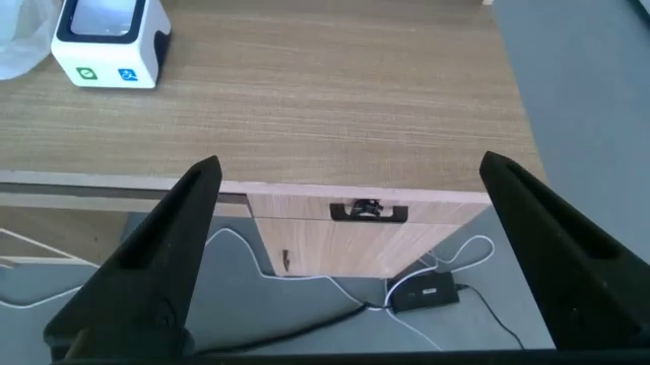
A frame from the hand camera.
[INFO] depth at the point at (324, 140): 38cm
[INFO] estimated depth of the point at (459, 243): 108cm
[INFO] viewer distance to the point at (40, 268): 87cm
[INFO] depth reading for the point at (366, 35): 47cm
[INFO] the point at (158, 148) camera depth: 36cm
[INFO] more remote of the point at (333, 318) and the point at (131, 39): the point at (333, 318)
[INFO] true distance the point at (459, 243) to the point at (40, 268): 122cm
